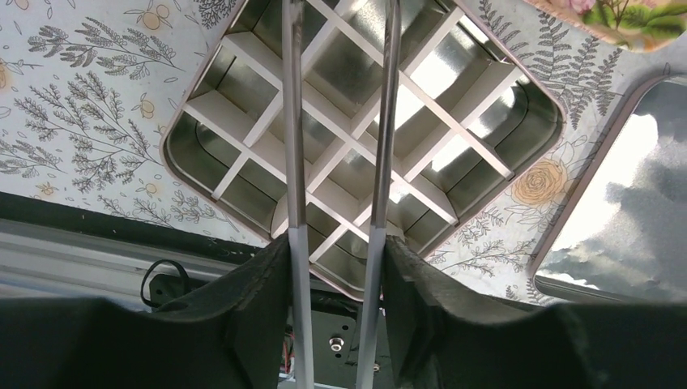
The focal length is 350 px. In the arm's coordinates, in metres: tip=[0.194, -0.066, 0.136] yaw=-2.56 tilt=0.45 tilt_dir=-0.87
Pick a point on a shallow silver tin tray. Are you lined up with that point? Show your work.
Shallow silver tin tray: pixel (232, 169)
Spot straight below the gripper: (351, 153)
Error right in the image ≈ -0.078 m
Error up in the image ≈ 0.000 m
Image right, in the arm's axes = (cos(yaw), sin(yaw)) = (cos(-2.56), sin(-2.56)) = (-0.836, -0.549)
Image up, in the arm's axes = (-sin(yaw), cos(yaw)) = (0.549, -0.836)
Move = error right × image right + error up × image up = -0.078 × (-0.836, -0.549) + 0.000 × (0.549, -0.836) = (0.065, 0.043) m
Goal = tip + move = (0.194, -0.066) + (0.065, 0.043) = (0.259, -0.023) m
Distance to move = √(0.065² + 0.043²) = 0.078 m
Lined up (within 0.02 m)? 0.078 ≥ 0.02, so no
